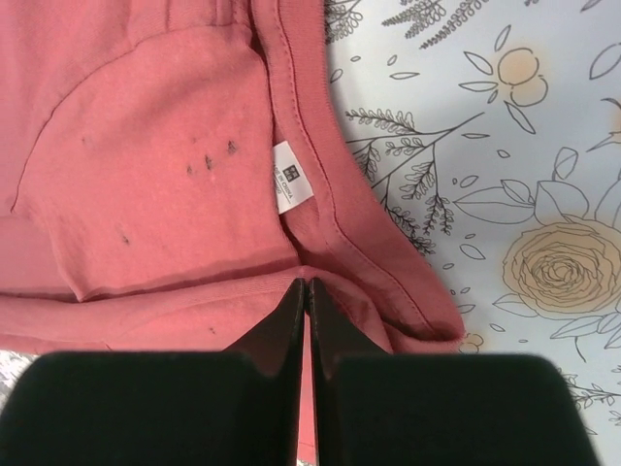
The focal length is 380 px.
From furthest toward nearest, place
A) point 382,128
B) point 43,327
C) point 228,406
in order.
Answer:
point 43,327, point 382,128, point 228,406

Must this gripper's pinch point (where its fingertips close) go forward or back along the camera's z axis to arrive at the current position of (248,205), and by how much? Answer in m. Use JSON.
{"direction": "forward", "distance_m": 0.024}

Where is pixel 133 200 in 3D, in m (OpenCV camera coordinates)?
(-0.098, -0.020, 0.210)

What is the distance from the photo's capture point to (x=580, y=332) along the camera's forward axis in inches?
5.56

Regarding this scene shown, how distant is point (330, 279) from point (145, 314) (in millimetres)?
145

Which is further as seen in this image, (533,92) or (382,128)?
(382,128)

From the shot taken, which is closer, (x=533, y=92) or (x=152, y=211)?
(x=533, y=92)

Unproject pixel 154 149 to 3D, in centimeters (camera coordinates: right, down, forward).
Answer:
(-7.5, -4.3, 18.3)

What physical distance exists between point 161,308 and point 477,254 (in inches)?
7.17

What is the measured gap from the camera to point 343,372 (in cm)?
3.4

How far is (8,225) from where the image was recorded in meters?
0.29

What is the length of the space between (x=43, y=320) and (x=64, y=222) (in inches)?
4.55

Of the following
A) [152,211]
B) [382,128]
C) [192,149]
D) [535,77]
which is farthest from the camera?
[152,211]

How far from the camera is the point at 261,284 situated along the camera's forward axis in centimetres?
18.4

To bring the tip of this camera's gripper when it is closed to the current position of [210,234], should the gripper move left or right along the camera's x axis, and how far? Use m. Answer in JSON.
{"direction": "left", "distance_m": 0.050}

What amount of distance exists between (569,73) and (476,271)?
0.238 ft

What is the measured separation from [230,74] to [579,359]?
0.17 metres

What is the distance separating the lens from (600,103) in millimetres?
106

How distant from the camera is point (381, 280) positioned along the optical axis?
15.8cm

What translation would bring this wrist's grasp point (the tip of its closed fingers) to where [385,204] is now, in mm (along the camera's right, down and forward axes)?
(31, -32, 0)

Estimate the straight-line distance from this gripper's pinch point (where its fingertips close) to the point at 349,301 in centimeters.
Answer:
2.2

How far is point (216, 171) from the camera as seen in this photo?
173 mm

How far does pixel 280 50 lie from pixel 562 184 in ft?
0.34

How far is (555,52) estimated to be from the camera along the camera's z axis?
10.5cm

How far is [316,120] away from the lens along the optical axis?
14.1 cm

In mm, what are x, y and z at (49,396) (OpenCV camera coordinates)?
(-22, 13, 32)

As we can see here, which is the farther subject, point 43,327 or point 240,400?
point 43,327
